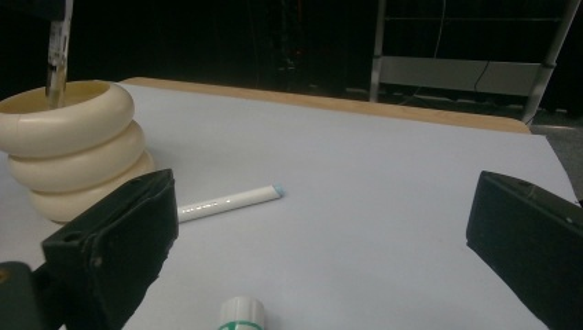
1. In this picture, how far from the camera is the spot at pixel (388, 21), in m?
~1.580 m
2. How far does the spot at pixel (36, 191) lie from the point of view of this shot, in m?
~0.238 m
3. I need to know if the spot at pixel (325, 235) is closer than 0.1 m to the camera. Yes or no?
No
